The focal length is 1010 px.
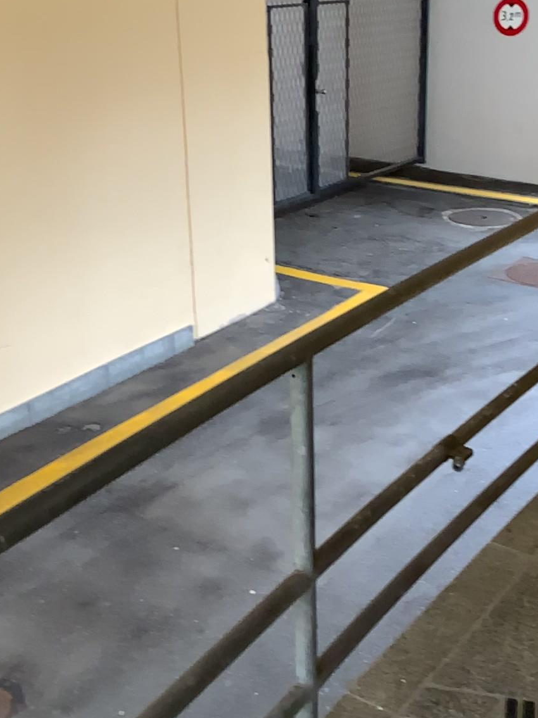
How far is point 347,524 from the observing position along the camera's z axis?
2016 millimetres

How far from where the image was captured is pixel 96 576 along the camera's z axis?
4.25 meters

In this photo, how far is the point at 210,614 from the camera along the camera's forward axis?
13.3 ft

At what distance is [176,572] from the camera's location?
4.30 m

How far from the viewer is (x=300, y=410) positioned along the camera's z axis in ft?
6.05

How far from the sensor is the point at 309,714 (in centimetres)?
209

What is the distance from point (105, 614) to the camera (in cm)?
406

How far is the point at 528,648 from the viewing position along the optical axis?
7.88 feet
